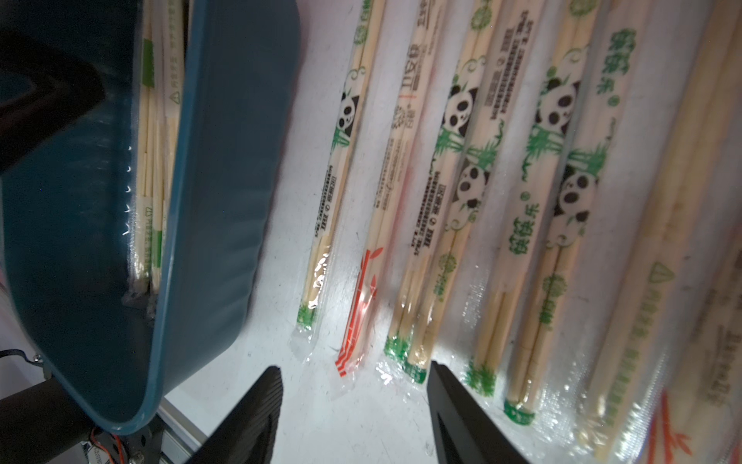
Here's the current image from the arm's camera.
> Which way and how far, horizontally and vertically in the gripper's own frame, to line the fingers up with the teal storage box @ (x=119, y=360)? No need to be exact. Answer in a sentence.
Move 15 cm to the left and 5 cm down.
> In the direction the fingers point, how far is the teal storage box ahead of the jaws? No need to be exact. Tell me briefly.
5 cm in the pointing direction.
